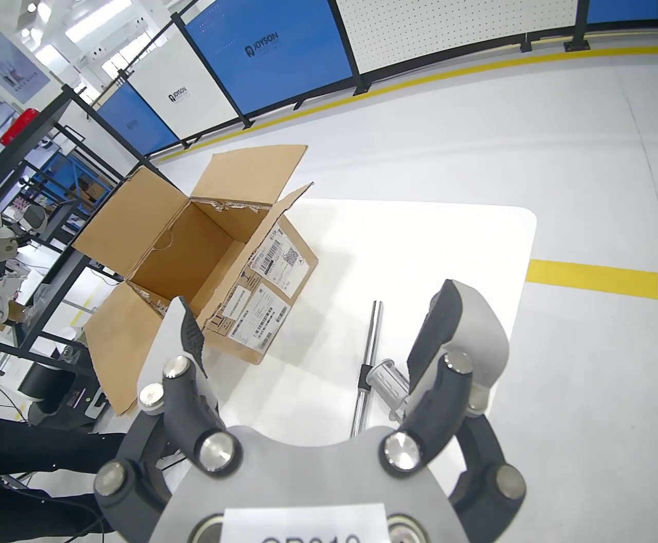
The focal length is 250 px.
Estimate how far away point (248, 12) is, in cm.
185.0
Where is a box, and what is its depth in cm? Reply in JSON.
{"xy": [222, 248], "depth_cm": 62.3}
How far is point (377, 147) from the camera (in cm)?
162.0
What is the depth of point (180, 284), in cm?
55.9
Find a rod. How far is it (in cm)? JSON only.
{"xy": [376, 317], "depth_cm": 37.8}
